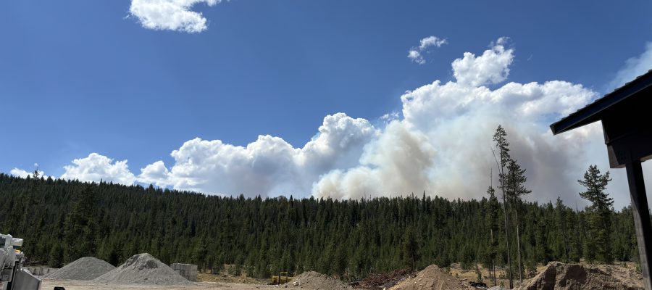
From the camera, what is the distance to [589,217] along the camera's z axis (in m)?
66.0

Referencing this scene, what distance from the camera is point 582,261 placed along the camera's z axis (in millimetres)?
79000

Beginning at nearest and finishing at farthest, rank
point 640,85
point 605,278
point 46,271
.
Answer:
point 640,85 → point 605,278 → point 46,271

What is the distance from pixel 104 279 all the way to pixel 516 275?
207ft

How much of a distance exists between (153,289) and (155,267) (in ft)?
46.9

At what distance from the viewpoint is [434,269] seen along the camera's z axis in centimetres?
3722

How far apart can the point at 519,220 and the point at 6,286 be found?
55.2 metres

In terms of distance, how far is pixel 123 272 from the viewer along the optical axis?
46.0m

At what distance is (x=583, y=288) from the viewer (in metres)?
21.8

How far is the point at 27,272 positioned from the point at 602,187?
245ft

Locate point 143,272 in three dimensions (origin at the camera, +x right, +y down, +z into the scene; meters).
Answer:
(-19.80, 13.82, 45.66)

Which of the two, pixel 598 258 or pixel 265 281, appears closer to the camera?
pixel 598 258

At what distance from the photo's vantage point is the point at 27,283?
11406 mm

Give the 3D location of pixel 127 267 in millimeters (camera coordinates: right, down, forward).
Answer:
(-22252, 13791, 47188)

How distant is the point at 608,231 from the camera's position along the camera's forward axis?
6719 centimetres

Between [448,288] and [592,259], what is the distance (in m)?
45.3

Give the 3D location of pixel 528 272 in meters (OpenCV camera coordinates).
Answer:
(33.70, 21.16, 69.94)

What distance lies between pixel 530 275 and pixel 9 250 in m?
69.8

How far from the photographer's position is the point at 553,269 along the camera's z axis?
76.0 ft

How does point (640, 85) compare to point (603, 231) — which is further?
point (603, 231)

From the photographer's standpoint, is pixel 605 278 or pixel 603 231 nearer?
pixel 605 278

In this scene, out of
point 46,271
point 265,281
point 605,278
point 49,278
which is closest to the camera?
point 605,278

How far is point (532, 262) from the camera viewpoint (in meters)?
70.8
